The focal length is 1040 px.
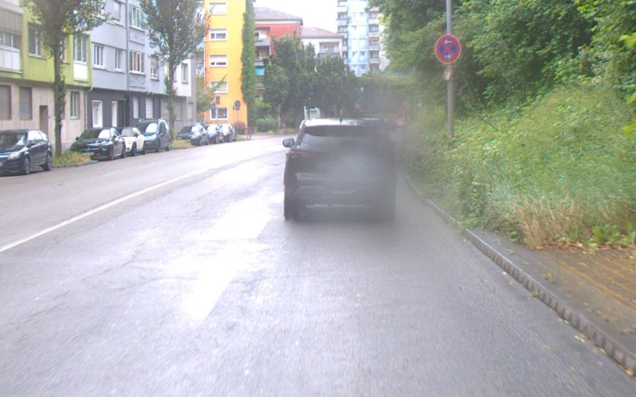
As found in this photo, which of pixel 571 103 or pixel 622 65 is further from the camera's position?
pixel 571 103

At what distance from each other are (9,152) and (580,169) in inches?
963

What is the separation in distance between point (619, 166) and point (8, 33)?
3774 cm

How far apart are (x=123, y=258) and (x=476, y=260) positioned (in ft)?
13.4

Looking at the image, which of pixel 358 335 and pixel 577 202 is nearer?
pixel 358 335

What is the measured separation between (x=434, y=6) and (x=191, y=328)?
94.6 ft

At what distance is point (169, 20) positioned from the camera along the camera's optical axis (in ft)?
209

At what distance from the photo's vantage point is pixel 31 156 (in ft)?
116

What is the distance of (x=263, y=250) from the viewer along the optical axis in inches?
507

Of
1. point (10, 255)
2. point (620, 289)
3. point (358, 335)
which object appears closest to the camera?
point (358, 335)

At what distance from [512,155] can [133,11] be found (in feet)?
183

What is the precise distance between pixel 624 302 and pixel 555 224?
384 centimetres

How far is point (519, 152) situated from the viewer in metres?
17.4

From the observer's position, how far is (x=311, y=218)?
661 inches

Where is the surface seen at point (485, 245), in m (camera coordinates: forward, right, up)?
(13.10, 2.11, -0.57)

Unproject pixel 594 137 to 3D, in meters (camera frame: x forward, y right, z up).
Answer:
(16.54, 4.44, 0.93)

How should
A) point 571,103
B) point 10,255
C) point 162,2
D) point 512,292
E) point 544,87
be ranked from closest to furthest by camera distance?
point 512,292, point 10,255, point 571,103, point 544,87, point 162,2

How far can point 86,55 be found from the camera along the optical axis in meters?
59.4

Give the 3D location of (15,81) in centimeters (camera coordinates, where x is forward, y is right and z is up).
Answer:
(4776, -1391, 514)

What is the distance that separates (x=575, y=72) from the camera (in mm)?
23632

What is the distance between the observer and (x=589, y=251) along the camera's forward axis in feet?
37.6

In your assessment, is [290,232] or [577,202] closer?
[577,202]

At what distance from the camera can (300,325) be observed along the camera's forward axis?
826cm
